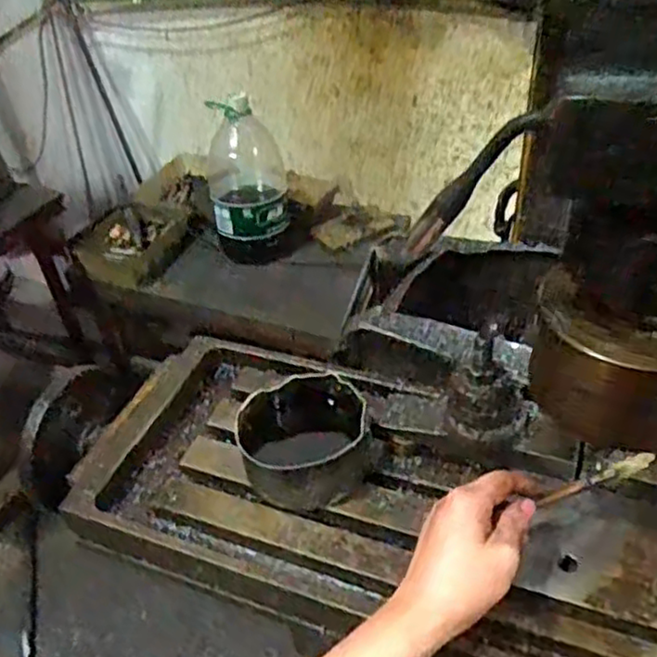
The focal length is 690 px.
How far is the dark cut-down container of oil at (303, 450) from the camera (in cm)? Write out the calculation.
Edges: (234, 440), (372, 440)
True size: about 11.9 cm
Size in the image = 372 - 234 = 138 px
Depth = focal length * true size / size in the image = 690 * 11.9 / 138 = 59.5 cm
